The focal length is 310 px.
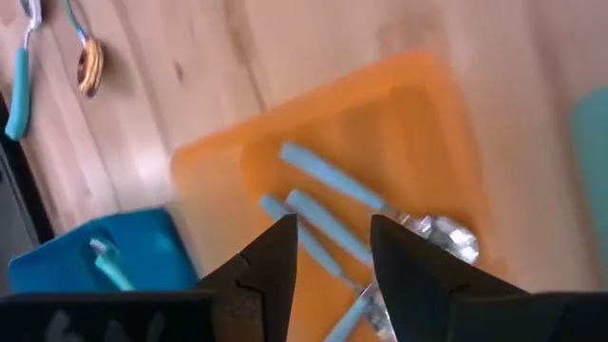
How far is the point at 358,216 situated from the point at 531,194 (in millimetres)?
114

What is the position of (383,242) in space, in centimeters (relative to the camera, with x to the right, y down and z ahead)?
(2.3, 2.0, 9.1)

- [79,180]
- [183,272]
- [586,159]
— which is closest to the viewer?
[586,159]

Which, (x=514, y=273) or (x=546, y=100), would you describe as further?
(x=514, y=273)

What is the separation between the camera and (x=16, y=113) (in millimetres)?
364

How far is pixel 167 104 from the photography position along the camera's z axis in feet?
0.950

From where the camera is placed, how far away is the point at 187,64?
27.3 cm

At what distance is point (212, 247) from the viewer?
0.991 feet

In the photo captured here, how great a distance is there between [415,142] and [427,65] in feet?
0.168

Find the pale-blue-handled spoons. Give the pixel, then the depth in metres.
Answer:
[325,221], 0.246 metres

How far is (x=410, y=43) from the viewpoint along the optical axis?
0.204 metres

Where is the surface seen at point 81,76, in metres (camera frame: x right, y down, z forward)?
(-0.224, -0.097, 0.302)

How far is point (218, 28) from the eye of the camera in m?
0.255

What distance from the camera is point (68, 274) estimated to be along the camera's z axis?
1.195ft

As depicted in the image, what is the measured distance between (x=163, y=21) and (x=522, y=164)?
0.306 meters

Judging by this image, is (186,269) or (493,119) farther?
(186,269)

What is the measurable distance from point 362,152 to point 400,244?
15.4 centimetres

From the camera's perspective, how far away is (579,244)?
7.47 inches
